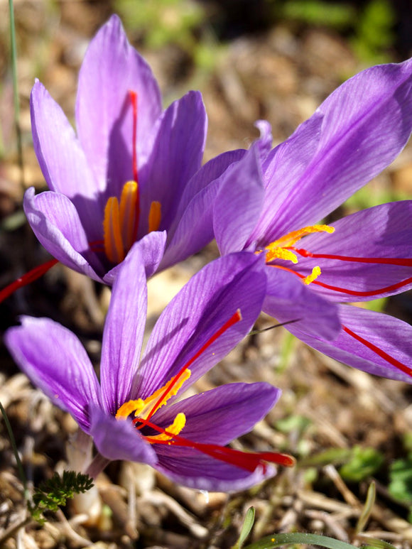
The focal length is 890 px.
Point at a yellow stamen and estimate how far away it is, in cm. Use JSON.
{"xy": [152, 399], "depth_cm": 14.7}
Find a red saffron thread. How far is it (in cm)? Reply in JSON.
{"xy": [221, 450], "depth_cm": 13.5}
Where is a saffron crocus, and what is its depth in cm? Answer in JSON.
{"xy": [163, 376], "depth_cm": 15.1}
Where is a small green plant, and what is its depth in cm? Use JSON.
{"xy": [57, 492], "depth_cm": 14.0}
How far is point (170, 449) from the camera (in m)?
0.142
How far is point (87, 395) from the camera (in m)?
0.141
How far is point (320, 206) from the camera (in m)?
0.167
